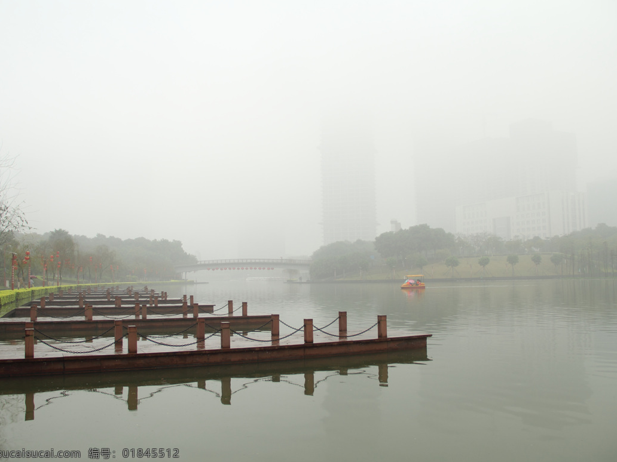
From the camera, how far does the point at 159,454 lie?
895 centimetres

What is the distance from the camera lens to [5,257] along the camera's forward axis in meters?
60.0

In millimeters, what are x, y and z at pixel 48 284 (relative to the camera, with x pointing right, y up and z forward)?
(-44324, -9135, 78620)

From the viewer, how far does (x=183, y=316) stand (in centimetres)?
2837

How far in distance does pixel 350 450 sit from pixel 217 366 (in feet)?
25.5

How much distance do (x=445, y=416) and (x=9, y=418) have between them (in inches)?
399

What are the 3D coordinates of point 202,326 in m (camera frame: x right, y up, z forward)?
(-4.12, -3.73, 18.14)

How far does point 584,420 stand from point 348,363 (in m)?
7.70

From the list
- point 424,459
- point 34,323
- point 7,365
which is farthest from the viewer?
point 34,323

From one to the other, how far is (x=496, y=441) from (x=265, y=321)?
20.3 metres

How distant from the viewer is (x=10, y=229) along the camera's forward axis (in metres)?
46.9

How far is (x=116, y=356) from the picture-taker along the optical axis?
14.9 meters

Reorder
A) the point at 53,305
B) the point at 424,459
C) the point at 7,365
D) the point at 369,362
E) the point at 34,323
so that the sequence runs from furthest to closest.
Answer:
1. the point at 53,305
2. the point at 34,323
3. the point at 369,362
4. the point at 7,365
5. the point at 424,459

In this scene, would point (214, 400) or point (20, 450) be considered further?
point (214, 400)

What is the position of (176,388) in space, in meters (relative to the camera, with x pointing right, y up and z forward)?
(-3.82, -4.59, 13.46)

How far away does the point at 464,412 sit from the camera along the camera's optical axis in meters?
11.2

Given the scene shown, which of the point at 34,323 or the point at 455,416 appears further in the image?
the point at 34,323

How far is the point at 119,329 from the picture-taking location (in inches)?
665

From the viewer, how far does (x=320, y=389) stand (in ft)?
44.4

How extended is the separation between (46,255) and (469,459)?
8422 centimetres

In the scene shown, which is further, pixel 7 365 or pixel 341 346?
pixel 341 346

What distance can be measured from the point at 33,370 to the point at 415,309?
30.9 m

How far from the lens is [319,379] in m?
14.6
